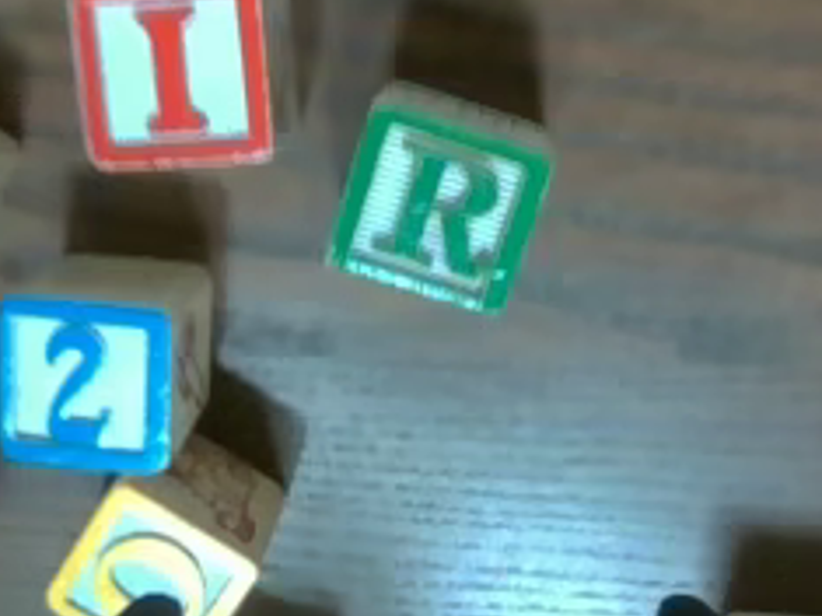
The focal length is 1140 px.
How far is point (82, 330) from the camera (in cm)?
18.8
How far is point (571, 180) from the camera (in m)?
0.207
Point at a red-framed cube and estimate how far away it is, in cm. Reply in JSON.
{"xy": [173, 29], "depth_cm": 17.4}
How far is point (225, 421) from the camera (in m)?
0.223
